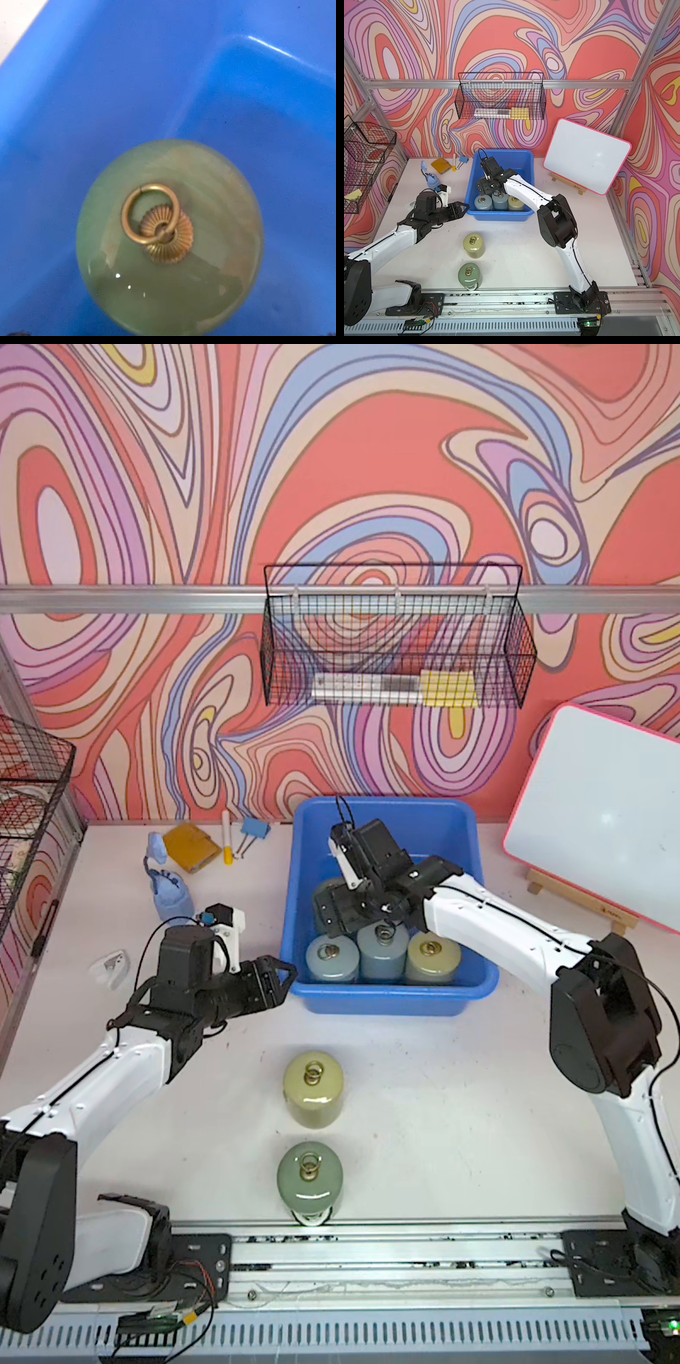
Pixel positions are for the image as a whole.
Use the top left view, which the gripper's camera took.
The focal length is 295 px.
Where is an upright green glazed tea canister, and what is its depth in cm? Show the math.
Position in the image: (173, 300)
Opposite edges: (101, 309), (239, 171)
Size in the image = √((239 - 101)² + (309 - 171)²) = 195 px
True size ≈ 8.0 cm
Distance from the camera = focal length × true size / size in the image = 295 × 8.0 / 195 = 12.1 cm
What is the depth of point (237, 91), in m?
0.234
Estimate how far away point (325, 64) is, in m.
0.228
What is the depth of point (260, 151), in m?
0.224
